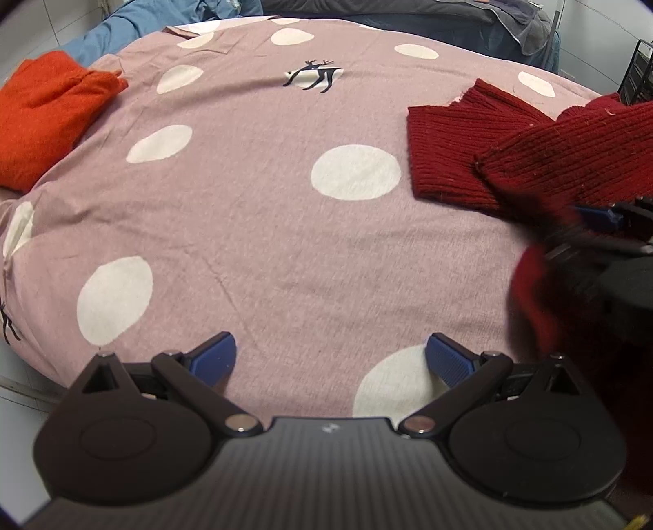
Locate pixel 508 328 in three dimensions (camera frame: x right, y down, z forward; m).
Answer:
(0.102, 0.036, 0.147)

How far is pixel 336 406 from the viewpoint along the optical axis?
0.131m

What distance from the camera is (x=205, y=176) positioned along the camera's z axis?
0.217 metres

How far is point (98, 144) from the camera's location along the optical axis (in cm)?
24.0

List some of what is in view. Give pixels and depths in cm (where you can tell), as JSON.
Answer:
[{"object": "pink polka-dot bedspread", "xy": [265, 228], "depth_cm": 19.0}, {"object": "dark red ribbed sweater", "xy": [530, 159], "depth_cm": 18.0}, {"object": "folded orange garment", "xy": [44, 114]}, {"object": "black rack", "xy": [636, 61]}]

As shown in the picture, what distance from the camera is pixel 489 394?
0.073 meters

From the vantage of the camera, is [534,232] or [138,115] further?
[138,115]

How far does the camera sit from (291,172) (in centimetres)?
21.7

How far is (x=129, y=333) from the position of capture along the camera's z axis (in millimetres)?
150

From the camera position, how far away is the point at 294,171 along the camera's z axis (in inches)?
8.56

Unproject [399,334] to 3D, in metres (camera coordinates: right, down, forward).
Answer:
(0.036, 0.035, 0.150)

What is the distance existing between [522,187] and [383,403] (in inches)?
6.89

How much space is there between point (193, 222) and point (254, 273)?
0.210 ft

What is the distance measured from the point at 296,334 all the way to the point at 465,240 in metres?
0.120

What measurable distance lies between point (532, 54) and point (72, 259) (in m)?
1.035

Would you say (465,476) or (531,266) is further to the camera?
(531,266)

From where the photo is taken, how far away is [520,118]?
23.6 cm

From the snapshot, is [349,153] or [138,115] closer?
[349,153]
